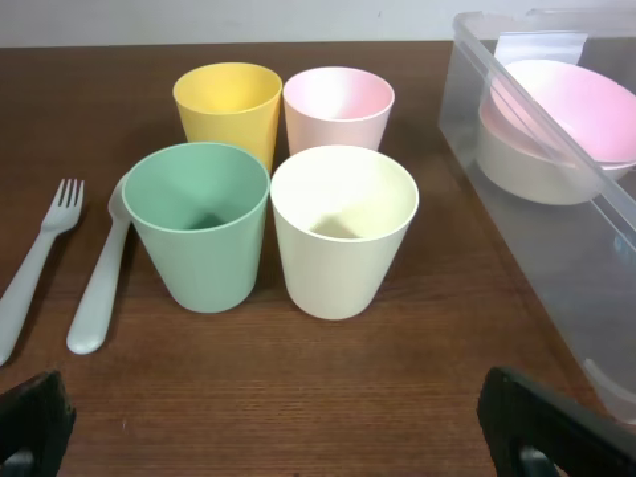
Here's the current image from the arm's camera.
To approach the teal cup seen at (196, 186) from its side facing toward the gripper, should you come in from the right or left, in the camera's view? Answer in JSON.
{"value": "right"}
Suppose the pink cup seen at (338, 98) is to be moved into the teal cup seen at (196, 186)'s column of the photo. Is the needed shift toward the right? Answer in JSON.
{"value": "no"}
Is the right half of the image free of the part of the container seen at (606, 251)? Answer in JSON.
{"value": "no"}
